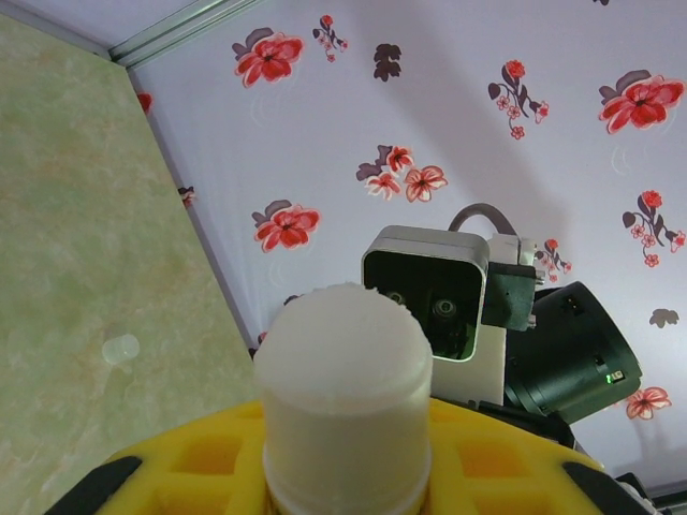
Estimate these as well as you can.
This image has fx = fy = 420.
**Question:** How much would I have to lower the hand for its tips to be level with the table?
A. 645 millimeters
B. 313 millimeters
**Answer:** B

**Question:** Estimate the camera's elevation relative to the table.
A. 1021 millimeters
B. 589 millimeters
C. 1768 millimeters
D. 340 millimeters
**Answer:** D

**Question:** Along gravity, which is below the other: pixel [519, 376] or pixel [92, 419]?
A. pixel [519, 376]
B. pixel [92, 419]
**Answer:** B

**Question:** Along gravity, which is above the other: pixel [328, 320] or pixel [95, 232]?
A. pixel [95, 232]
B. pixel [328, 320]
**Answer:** B

